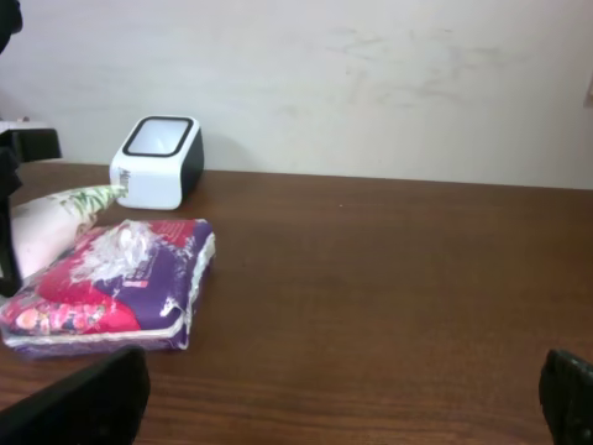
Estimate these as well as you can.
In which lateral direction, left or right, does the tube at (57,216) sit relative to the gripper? left
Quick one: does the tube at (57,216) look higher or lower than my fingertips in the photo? higher
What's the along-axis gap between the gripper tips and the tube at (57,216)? around 22.5 cm
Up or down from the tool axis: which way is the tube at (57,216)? down
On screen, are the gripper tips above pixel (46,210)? no
